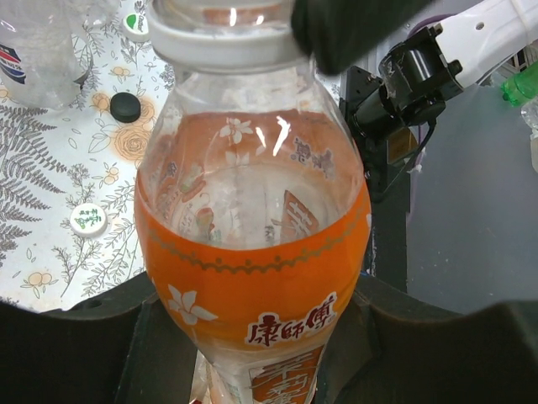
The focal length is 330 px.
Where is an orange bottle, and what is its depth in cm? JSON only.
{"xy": [253, 204], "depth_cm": 6.4}
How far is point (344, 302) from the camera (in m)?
0.08
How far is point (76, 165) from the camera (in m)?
0.31
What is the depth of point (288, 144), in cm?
6.8
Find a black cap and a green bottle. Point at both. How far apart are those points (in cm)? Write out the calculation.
Black cap: pixel (126, 111), depth ≈ 33.5 cm
Green bottle: pixel (519, 88), depth ≈ 64.9 cm
Gap in the image plane ≈ 66.6 cm
Depth gap = 64.9 − 33.5 = 31.4 cm
Total distance = √(gap in the image plane² + depth gap²) = √(66.6² + 31.4²) = 73.6 cm
